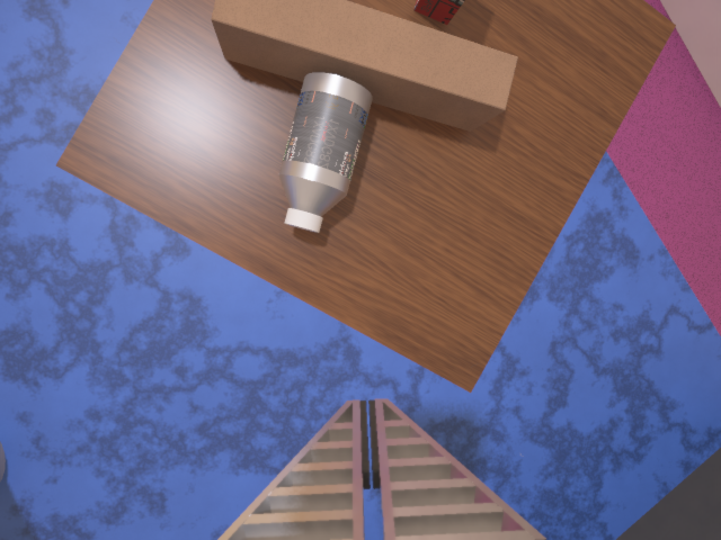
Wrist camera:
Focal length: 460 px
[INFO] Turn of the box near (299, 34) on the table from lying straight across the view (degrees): 13
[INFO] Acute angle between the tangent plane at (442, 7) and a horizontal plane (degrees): 90
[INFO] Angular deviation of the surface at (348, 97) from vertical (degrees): 73
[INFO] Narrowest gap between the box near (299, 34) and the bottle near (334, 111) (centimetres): 0.6
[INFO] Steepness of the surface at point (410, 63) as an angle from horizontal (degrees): 0
